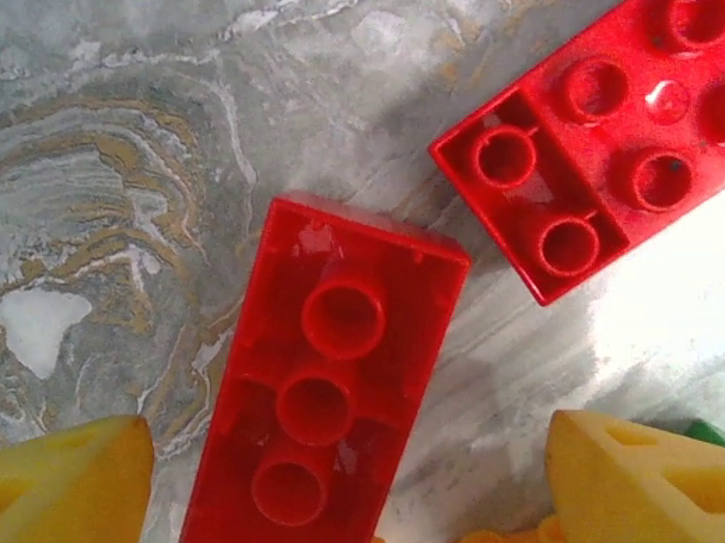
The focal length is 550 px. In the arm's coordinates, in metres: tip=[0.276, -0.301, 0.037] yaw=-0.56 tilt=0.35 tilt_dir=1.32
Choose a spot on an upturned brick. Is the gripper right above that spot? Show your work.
Upturned brick: pixel (325, 378)
Going straight down, the gripper lands at: (346, 445)
Error right in the image ~ -0.004 m
Error up in the image ~ 0.013 m
Image right, in the arm's axes = (cos(yaw), sin(yaw)) = (cos(-0.56), sin(-0.56)) = (0.847, -0.531)
Image up, in the arm's axes = (-sin(yaw), cos(yaw)) = (0.531, 0.847)
Move = error right * image right + error up * image up = -0.004 * (0.847, -0.531) + 0.013 * (0.531, 0.847) = (0.004, 0.013) m
Target = tip + move = (0.276, -0.301) + (0.004, 0.013) = (0.280, -0.288) m
Length of the move = sqrt(0.004**2 + 0.013**2) = 0.014 m
Lined up (within 0.02 m)? 0.014 < 0.02, so yes
